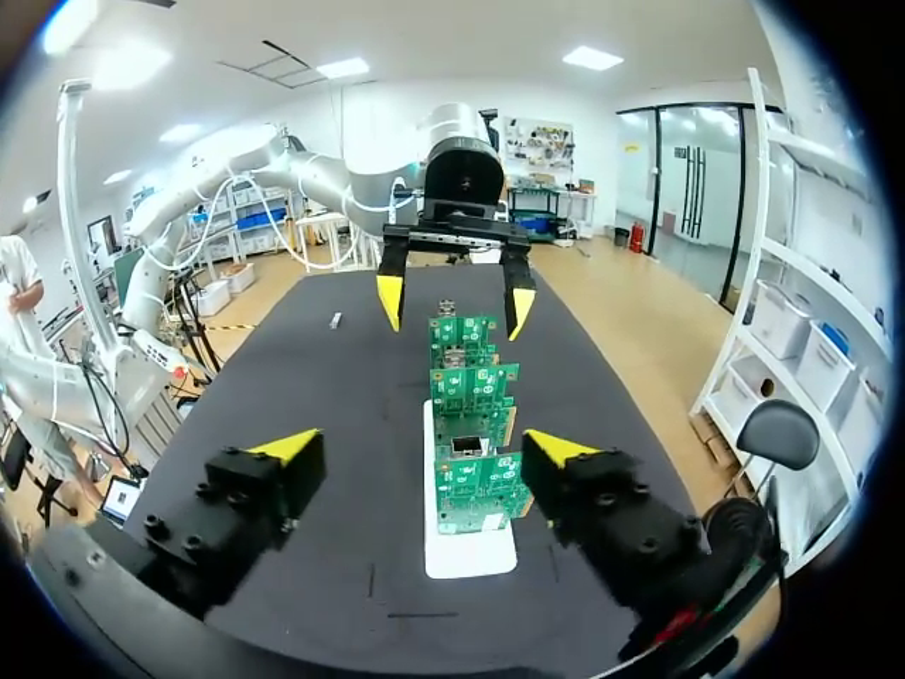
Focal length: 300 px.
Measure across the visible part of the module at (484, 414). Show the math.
Real size ≈ 6.8 cm
Edges: (434, 418), (515, 412)
Apparent size = √((515 − 434)² + (418 − 412)²) = 81 px
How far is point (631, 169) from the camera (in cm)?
352.1
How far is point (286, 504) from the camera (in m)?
0.070
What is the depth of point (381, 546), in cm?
21.7
